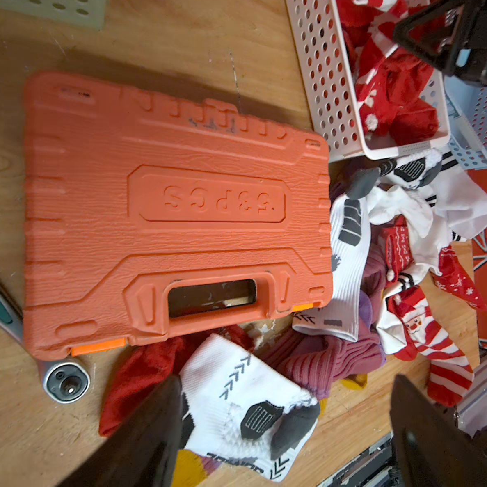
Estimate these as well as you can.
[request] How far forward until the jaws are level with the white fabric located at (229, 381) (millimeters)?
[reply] 111 millimeters.
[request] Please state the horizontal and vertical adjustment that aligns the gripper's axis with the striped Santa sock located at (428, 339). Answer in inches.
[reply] Right 9.2 inches; down 10.2 inches.
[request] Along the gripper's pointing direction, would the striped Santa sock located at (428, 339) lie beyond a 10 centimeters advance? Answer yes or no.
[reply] Yes.
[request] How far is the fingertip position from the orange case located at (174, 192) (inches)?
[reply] 7.0 inches.
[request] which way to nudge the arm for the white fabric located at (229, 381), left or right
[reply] Left.
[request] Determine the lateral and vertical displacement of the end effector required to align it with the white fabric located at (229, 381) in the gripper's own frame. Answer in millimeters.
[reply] Left 52 millimeters; down 147 millimeters.
